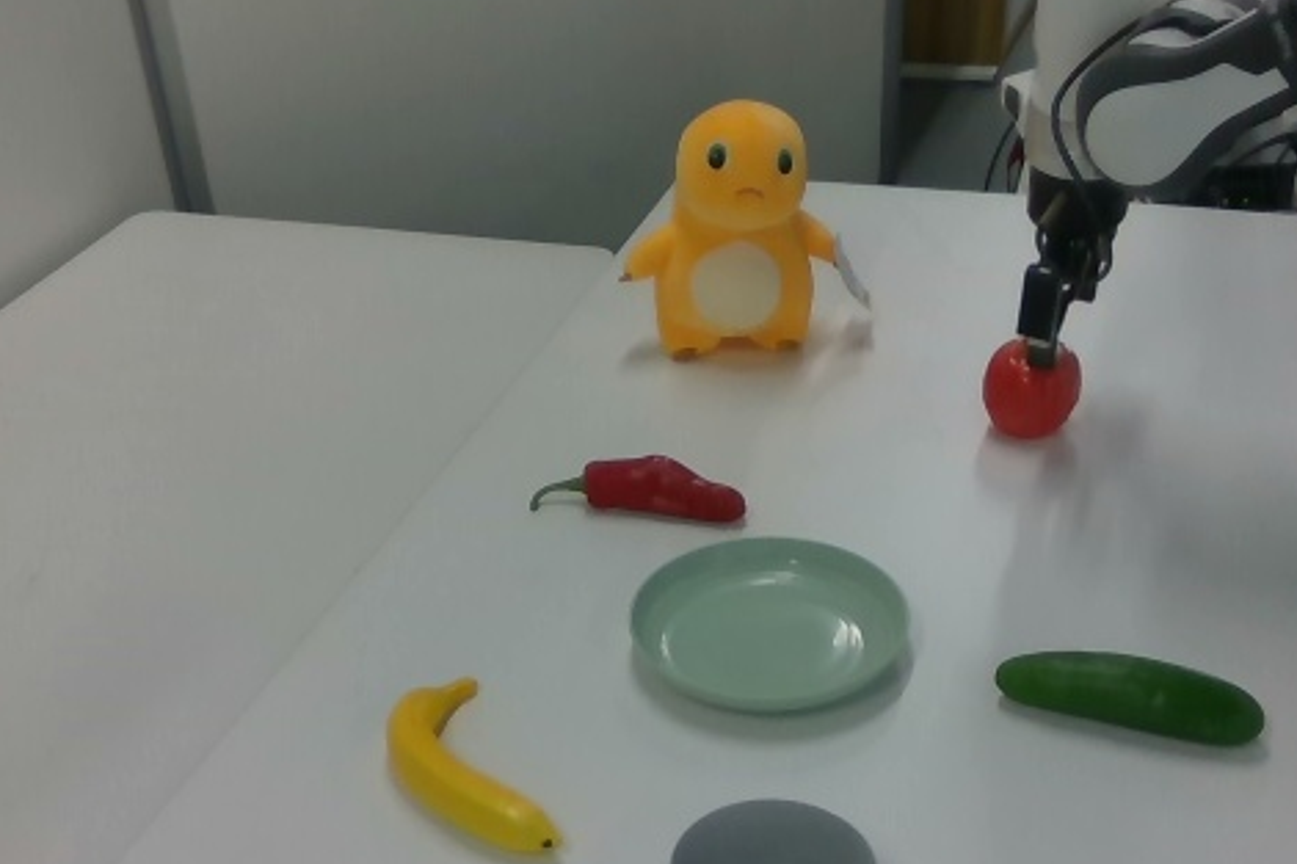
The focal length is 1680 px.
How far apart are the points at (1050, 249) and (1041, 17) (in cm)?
18.6
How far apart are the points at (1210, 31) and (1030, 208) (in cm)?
22.9
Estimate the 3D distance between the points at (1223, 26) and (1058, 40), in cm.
11.7
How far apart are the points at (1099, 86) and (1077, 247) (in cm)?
22.0
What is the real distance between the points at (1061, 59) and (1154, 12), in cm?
6.7
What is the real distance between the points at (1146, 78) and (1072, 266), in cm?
24.8
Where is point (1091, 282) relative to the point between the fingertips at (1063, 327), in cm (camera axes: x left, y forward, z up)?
-2.5, 0.8, 3.8
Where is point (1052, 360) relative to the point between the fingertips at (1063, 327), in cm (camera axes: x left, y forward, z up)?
1.9, -3.4, -3.3
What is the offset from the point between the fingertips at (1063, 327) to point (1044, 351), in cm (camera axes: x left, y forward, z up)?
2.8, -4.5, -2.8
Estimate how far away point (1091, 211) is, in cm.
126.0
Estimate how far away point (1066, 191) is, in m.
1.265
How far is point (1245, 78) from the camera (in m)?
1.023
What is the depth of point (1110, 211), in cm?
126.5
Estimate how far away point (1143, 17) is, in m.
1.141
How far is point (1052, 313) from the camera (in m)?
1.294
